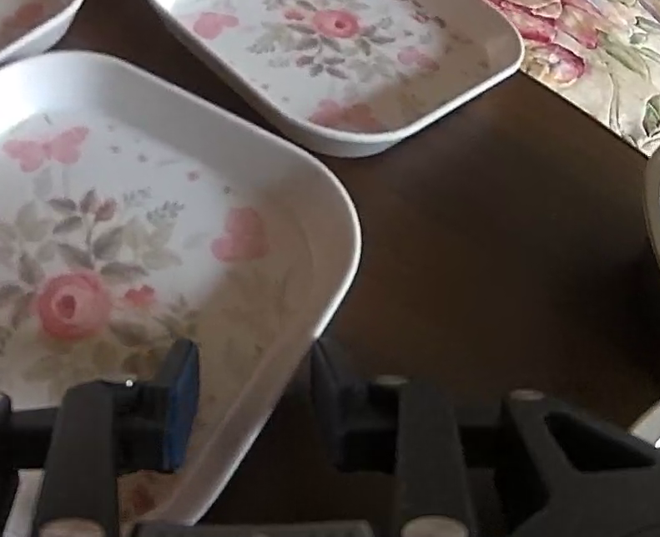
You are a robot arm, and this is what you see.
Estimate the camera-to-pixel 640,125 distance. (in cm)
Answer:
Maybe 75.2 cm.
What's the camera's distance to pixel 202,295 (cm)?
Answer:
18.4 cm from the camera.
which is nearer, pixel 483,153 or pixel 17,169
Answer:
Should be pixel 17,169.
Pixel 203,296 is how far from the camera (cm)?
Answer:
18.4 cm or so.
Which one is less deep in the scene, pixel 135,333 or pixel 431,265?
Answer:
Pixel 135,333 is nearer.
